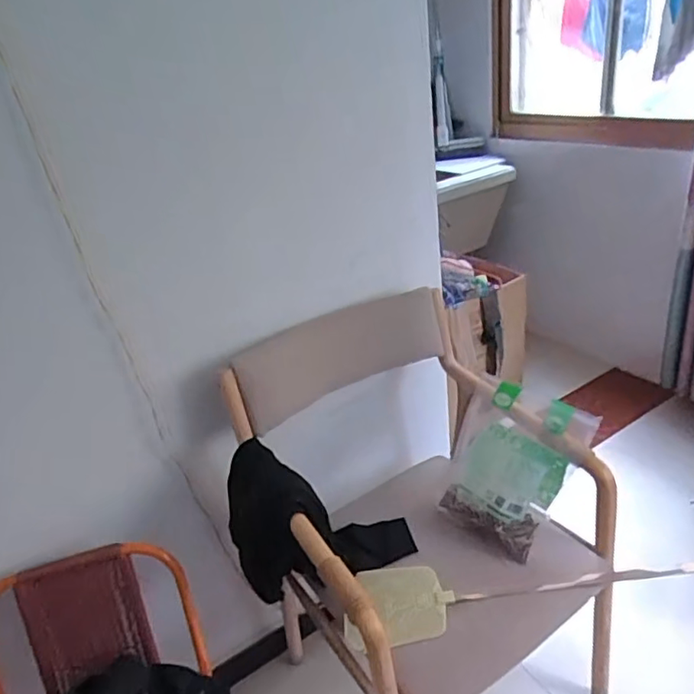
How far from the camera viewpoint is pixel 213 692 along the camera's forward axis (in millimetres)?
1011

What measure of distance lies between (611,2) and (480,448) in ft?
6.47

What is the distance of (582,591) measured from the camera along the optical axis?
966 millimetres

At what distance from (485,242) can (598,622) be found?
1704 millimetres

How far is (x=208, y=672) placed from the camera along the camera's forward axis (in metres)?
1.04

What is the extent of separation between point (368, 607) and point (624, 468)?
1357mm

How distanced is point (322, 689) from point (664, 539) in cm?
107.7

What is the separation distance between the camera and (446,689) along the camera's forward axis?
870mm

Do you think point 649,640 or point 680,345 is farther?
point 680,345

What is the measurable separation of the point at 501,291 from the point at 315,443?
0.71m

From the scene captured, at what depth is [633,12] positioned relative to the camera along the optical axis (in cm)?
232.8

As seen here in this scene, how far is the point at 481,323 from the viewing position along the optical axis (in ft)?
5.17

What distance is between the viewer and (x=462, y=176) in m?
2.45

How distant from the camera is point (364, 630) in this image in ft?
2.62

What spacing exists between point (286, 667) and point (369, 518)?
486 mm

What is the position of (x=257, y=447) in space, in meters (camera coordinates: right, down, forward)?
(-0.157, 0.178, 1.023)

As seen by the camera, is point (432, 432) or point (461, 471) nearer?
point (461, 471)

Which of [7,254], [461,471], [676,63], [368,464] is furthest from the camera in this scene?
[676,63]

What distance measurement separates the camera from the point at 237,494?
1016 millimetres

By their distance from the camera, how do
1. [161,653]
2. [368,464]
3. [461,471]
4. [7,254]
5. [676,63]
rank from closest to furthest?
1. [7,254]
2. [161,653]
3. [461,471]
4. [368,464]
5. [676,63]

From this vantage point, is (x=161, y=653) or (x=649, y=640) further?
(x=649, y=640)

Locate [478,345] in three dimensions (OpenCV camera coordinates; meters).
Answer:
(0.367, -0.003, 1.620)

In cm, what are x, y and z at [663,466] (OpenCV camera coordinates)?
(99.0, 37.4, 180.9)
